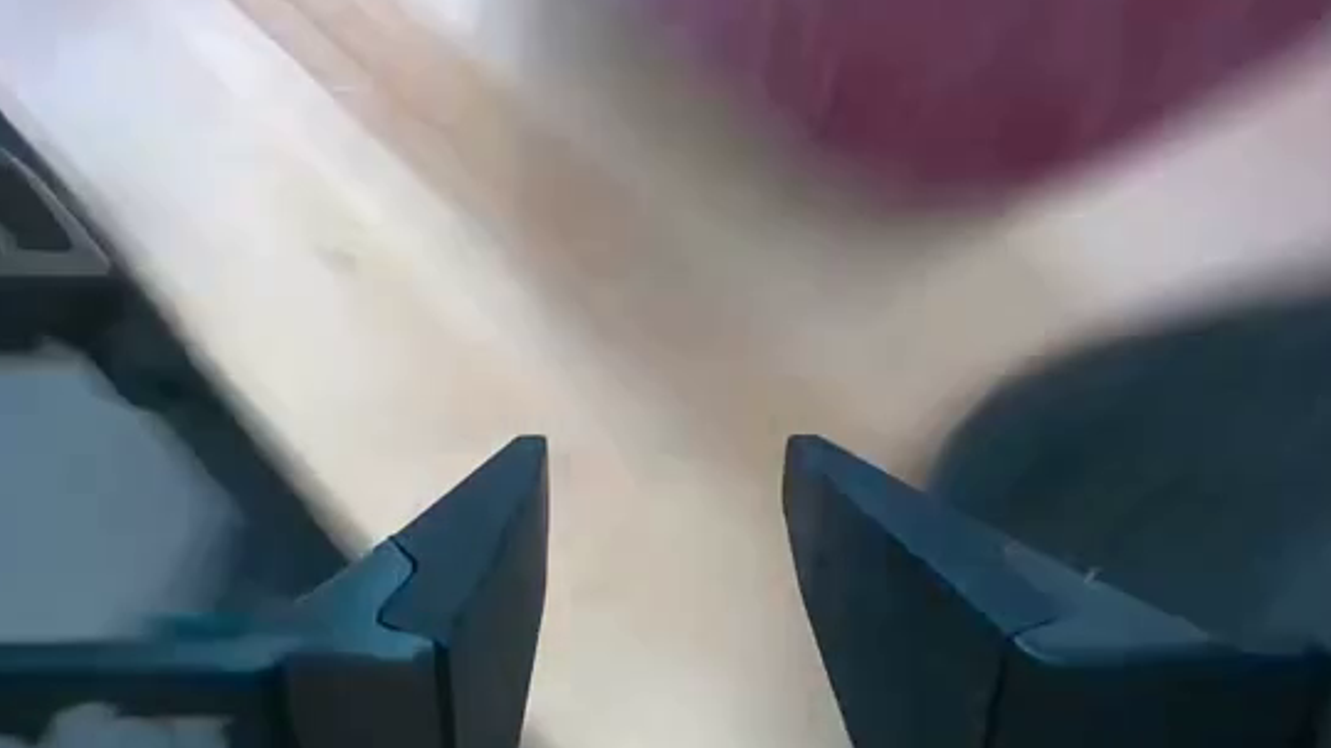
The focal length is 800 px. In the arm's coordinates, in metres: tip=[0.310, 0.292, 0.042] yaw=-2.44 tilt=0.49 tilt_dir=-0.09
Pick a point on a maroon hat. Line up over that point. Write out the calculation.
Maroon hat: pixel (981, 50)
Spot straight below the gripper: (750, 439)
Offset right in the image ≈ 0.040 m
Offset up in the image ≈ 0.071 m
Image right, in the arm's axes = (cos(yaw), sin(yaw)) = (cos(-2.44), sin(-2.44)) = (-0.764, -0.645)
Image up, in the arm's axes = (-sin(yaw), cos(yaw)) = (0.645, -0.764)
Move = offset right · image right + offset up · image up = 0.040 · (-0.764, -0.645) + 0.071 · (0.645, -0.764) = (0.015, -0.080) m
Target = tip + move = (0.310, 0.292) + (0.015, -0.080) = (0.325, 0.212) m
Distance to move = √(0.015² + (-0.080)²) = 0.081 m
Lined up before the move (within 0.02 m)? 0.081 ≥ 0.02, so no
